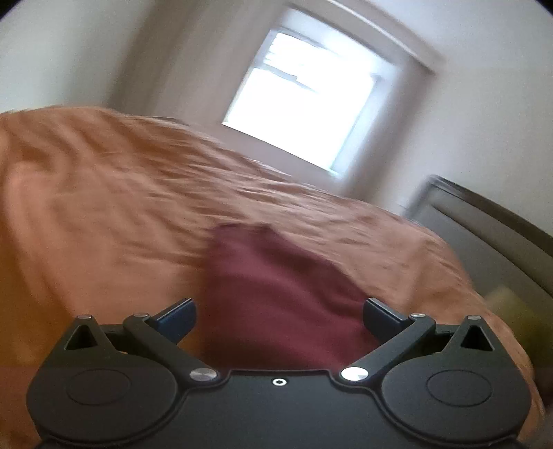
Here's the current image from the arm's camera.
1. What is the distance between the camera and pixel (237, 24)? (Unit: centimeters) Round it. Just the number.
204
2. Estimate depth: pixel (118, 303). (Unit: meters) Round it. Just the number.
0.19
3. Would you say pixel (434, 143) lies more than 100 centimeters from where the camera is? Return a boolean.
true
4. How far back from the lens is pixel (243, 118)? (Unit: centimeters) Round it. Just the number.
288
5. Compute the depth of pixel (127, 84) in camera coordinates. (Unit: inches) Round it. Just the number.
83
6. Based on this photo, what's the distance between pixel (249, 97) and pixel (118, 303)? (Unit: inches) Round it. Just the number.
125
